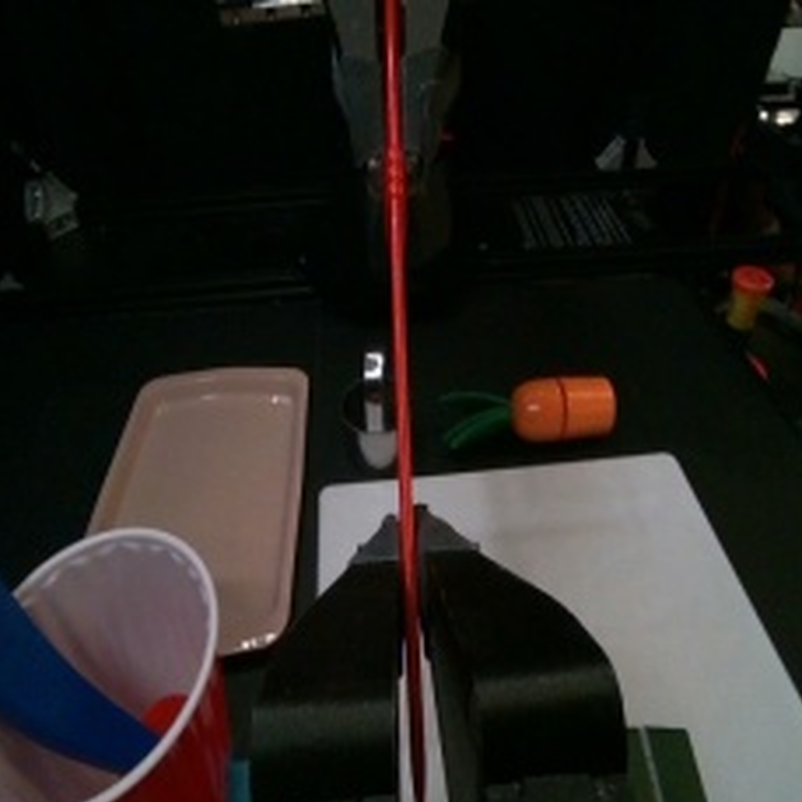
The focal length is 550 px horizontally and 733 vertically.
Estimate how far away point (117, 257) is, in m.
0.61
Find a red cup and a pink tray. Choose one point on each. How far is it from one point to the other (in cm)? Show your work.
Red cup: at (134, 611), depth ≈ 25.8 cm
Pink tray: at (208, 460), depth ≈ 42.2 cm
Difference across the image ≈ 5.5 cm
Depth difference = 42.2 − 25.8 = 16.4 cm
Straight-line distance = √(difference across the image² + depth difference²) = √(5.5² + 16.4²) = 17.3 cm
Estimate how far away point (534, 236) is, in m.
0.63
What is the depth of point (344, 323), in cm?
52.4
